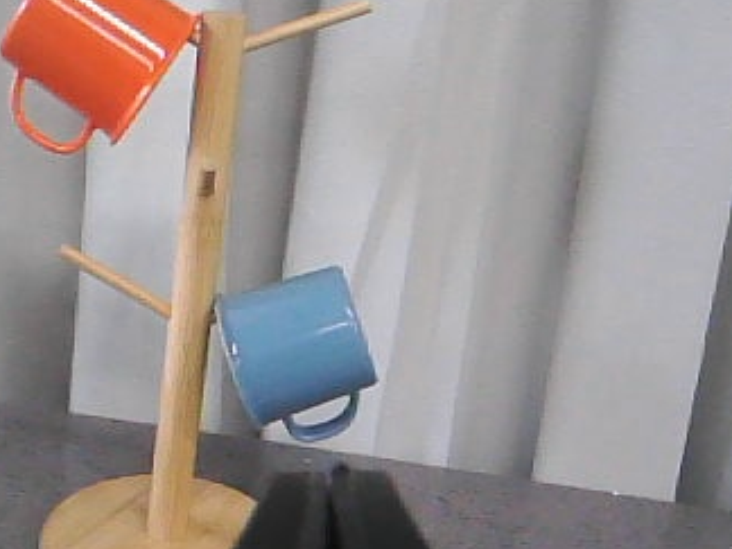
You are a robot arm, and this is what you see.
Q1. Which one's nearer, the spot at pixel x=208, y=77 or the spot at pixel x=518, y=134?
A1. spot at pixel x=208, y=77

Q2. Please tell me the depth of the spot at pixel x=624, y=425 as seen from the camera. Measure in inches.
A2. 28.4

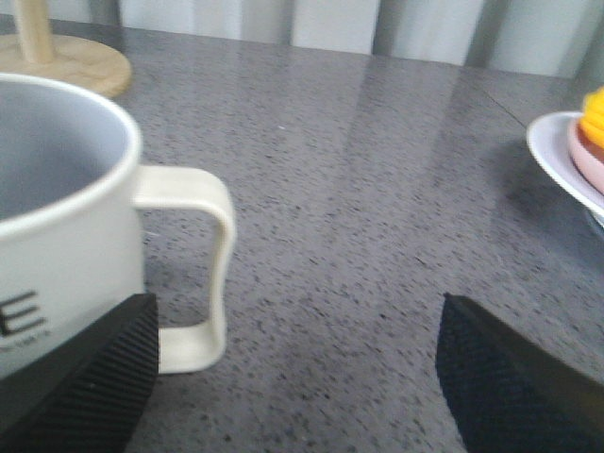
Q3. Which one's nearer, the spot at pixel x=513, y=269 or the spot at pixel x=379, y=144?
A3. spot at pixel x=513, y=269

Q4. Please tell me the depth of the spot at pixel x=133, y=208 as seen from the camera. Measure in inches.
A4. 4.7

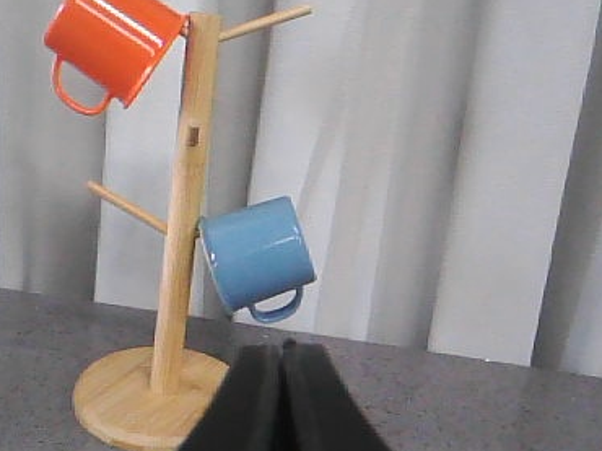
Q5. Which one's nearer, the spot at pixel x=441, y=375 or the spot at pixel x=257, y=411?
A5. spot at pixel x=257, y=411

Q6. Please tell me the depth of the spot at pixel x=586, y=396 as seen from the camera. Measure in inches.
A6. 27.5

